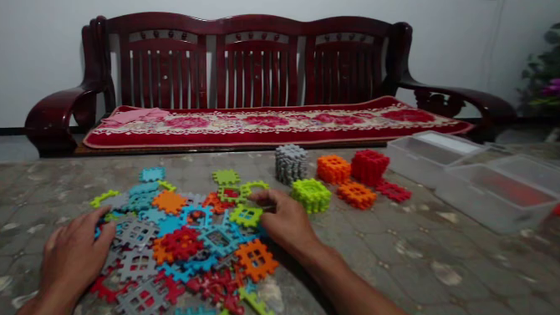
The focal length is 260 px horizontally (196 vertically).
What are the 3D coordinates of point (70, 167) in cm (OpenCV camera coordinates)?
(-47.2, 4.5, 54.6)

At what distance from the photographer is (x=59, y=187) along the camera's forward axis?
49.3 cm

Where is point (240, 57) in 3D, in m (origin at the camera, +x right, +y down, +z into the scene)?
(-0.192, -0.697, 1.289)

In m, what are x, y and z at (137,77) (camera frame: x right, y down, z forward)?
(-0.711, -0.512, 1.147)

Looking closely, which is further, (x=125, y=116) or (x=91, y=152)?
(x=125, y=116)

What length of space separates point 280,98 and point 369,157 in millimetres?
991

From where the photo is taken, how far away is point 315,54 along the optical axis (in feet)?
4.643

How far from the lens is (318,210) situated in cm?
56.3

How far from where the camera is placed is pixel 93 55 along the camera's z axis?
0.995m

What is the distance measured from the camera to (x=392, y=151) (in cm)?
70.8

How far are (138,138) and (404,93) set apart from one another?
1.450 meters

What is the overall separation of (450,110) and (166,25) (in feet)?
4.856

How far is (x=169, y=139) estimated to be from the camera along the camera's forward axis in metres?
0.913

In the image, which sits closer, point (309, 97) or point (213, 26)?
point (213, 26)

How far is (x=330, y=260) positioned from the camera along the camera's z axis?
1.334 ft

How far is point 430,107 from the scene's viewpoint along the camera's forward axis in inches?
60.30

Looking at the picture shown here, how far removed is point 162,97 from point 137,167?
0.835 m

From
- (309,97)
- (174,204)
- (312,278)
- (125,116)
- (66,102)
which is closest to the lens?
(312,278)

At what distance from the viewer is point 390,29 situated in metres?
1.453

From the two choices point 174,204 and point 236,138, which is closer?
point 174,204

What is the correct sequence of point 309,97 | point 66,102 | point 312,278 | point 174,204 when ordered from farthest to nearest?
point 309,97 > point 66,102 > point 174,204 > point 312,278

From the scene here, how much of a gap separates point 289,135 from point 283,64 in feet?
2.110

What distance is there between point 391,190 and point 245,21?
1.193 meters
